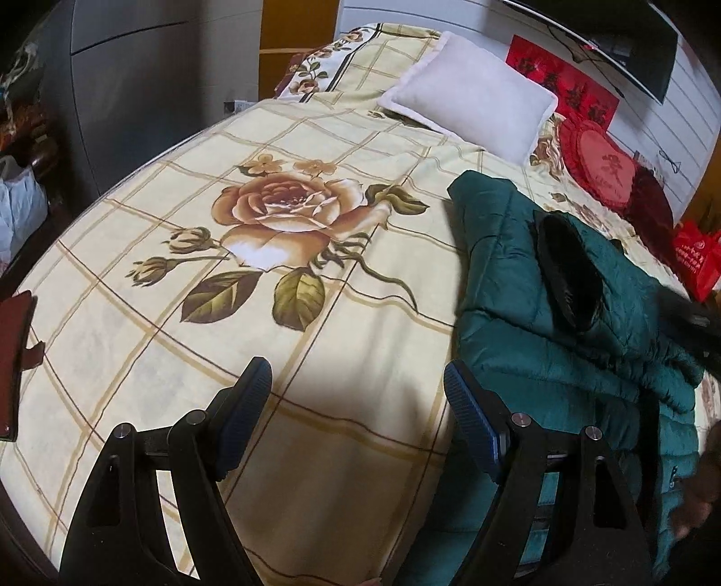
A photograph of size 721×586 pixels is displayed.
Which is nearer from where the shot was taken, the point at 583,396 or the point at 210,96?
the point at 583,396

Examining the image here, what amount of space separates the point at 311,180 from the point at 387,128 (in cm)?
27.9

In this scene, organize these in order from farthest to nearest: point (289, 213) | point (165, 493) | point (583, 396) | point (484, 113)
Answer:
1. point (484, 113)
2. point (289, 213)
3. point (583, 396)
4. point (165, 493)

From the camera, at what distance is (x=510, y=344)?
165 mm

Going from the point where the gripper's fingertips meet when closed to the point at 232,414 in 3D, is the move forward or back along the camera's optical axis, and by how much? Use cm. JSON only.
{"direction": "back", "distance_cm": 5.7}

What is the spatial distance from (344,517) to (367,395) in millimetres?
76

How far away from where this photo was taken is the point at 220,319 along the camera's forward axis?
0.589 ft

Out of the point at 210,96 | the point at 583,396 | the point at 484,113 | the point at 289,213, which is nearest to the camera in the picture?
the point at 583,396

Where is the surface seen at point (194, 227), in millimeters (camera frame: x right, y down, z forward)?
(-161, -66, 235)

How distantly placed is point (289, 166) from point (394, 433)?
1.059ft

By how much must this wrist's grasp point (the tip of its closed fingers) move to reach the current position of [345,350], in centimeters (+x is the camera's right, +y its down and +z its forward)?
(-0.7, 0.2, 4.8)

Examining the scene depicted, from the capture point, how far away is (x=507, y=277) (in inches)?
7.38

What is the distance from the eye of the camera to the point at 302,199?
0.925 feet

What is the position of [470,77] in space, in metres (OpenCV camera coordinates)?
(0.276, -0.528, 0.480)

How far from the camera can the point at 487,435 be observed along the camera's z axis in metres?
0.068

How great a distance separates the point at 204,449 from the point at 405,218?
0.890 feet

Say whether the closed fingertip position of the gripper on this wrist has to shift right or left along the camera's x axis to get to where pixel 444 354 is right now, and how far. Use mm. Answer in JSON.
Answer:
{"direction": "right", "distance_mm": 62}

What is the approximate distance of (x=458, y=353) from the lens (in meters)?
0.177

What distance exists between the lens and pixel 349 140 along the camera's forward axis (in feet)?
1.292

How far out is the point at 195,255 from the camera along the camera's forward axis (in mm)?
213

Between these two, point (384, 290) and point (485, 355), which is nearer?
point (485, 355)

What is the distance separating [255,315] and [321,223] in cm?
11.6

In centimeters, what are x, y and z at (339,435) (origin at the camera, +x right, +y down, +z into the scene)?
(-1.0, 8.0, 14.4)

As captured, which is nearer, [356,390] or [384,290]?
[356,390]

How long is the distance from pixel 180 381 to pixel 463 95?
719 millimetres

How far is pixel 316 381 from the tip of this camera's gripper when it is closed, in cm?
4.5

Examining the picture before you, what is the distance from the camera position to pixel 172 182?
28.2 cm
